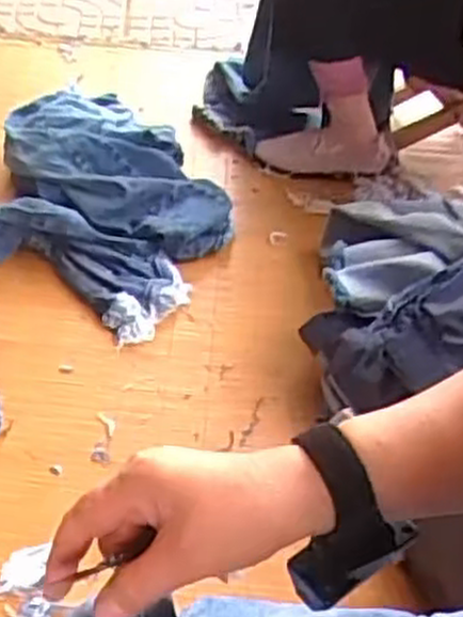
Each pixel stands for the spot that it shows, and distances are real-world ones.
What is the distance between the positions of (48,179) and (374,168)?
64.4cm

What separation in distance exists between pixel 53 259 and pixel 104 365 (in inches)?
9.58

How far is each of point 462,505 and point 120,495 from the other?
0.179m

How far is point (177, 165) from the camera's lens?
159.8 centimetres

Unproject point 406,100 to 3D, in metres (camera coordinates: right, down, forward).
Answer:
(0.352, -0.414, 1.831)

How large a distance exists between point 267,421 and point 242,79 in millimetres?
976

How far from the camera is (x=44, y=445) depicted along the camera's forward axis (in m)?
1.109

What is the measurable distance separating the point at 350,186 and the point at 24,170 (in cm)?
63.1

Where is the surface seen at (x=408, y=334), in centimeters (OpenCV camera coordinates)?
(21.1, 3.4, 104.4)

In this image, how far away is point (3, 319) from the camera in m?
1.282

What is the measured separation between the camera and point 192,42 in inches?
88.08

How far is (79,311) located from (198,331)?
189 millimetres

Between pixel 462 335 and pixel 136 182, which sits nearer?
pixel 462 335

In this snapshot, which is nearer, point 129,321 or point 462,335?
point 462,335

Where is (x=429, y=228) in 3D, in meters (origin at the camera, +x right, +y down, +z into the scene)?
(0.273, -0.106, 1.229)

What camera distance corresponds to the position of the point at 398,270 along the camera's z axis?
1180mm

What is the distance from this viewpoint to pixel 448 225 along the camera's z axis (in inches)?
47.72

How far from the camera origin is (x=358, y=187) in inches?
67.47

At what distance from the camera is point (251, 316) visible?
1.373m

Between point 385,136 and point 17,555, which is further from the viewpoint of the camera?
point 385,136

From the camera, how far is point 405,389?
107.4cm

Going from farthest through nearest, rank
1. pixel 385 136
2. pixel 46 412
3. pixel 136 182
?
1. pixel 385 136
2. pixel 136 182
3. pixel 46 412

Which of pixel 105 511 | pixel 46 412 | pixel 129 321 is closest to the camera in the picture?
pixel 105 511
